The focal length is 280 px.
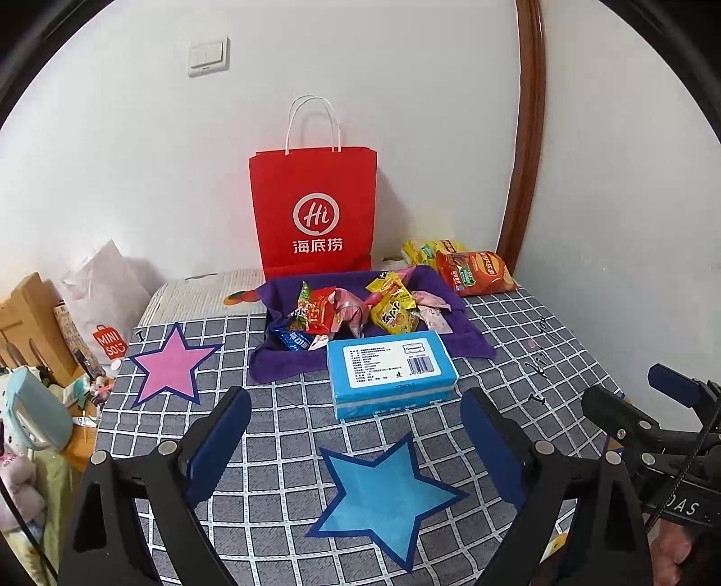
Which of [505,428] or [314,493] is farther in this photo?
[314,493]

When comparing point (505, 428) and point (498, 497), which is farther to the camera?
point (498, 497)

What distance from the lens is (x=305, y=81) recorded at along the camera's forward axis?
0.403m

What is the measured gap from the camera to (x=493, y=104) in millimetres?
495

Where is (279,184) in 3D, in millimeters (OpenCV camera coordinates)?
(-130, -220, 424)

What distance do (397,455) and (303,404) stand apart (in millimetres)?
137

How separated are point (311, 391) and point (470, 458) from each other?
0.223 meters

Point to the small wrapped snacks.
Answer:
(356,311)

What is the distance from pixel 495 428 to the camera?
80 millimetres

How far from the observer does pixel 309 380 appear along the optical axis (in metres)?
0.377

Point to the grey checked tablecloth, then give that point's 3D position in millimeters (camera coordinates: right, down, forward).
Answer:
(518, 361), at (275, 81, 402)

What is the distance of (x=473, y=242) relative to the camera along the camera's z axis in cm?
74.9

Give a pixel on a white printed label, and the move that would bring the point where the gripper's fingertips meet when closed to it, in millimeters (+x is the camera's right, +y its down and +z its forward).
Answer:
(391, 373), offset (43, 36, 190)

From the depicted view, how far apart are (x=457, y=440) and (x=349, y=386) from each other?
6.07 inches

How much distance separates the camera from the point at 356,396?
30.3 cm

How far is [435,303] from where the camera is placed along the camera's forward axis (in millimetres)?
454

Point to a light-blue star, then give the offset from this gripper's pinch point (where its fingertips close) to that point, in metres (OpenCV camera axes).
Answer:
(388, 496), offset (0.035, 0.159, 0.115)

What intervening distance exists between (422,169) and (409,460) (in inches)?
23.71

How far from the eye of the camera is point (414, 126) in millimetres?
513

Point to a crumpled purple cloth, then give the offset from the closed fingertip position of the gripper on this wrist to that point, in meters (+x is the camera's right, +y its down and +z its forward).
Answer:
[280, 361], offset (-0.103, 0.031, 0.236)

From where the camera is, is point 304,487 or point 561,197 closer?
point 304,487

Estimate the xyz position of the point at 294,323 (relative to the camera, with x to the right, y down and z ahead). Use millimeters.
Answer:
(-96, 17, 437)
